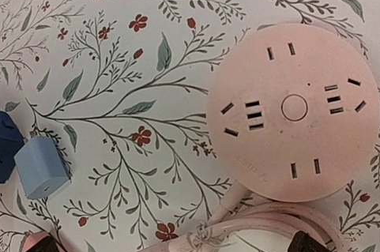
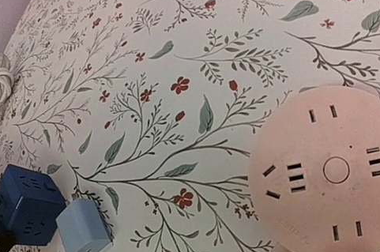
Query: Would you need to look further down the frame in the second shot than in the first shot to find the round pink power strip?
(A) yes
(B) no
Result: (A) yes
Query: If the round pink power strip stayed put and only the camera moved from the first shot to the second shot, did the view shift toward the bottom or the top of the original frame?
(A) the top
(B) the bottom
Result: (A) the top
